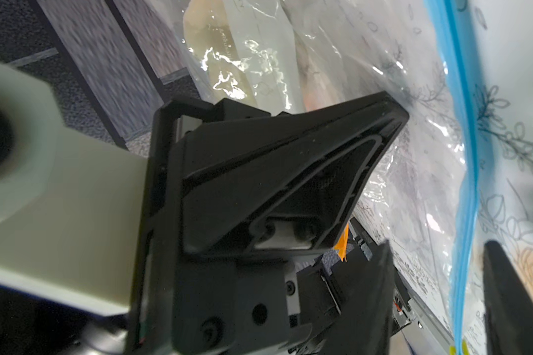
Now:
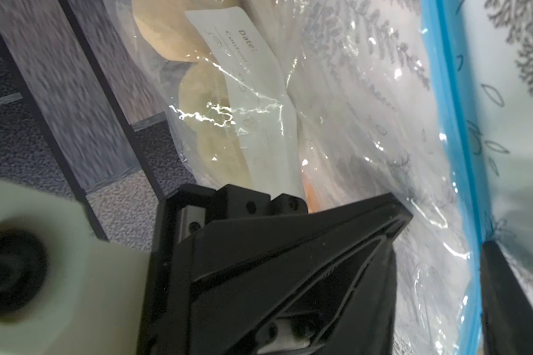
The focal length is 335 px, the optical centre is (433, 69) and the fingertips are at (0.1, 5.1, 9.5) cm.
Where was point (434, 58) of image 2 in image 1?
out of view
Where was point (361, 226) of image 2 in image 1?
[352, 123]
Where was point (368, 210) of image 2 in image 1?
[359, 108]
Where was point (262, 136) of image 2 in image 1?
[263, 59]
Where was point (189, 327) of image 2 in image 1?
[181, 218]
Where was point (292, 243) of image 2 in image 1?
[281, 140]
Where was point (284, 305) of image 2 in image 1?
[277, 199]
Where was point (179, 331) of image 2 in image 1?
[172, 222]
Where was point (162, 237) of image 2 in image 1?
[159, 144]
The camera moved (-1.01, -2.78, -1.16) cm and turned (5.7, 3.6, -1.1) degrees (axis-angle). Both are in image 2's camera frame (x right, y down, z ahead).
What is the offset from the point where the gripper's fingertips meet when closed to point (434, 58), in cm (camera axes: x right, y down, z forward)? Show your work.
Same point in image 1: out of view, so can't triangulate
Depth by eye ≈ 8.9 cm
Right of the camera = (x − centre x) × depth ÷ focal length = (434 − 433) × 8.9 ÷ 335 = 0.0 cm
Down from the camera = (y − centre y) × depth ÷ focal length = (58 − 69) × 8.9 ÷ 335 = -0.3 cm
From the fingertips = (right, down, depth) − fingertips = (0.0, -0.3, 8.9) − (0.1, 5.1, 9.5) = (-0.1, -5.4, -0.6) cm
Is that point where the fingertips would close? no
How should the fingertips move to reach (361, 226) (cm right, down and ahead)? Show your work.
Same point in image 1: (352, 123)
Lens distortion: small, but non-square pixels can throw off triangulation
Depth by eye ≈ 13.2 cm
Right of the camera ≈ -2.8 cm
Down from the camera ≈ 5.8 cm
From the fingertips = (right, down, depth) − fingertips = (-2.8, 5.8, 13.2) − (0.1, 5.1, 9.5) = (-2.9, 0.7, 3.7) cm
Is that point where the fingertips would close? no
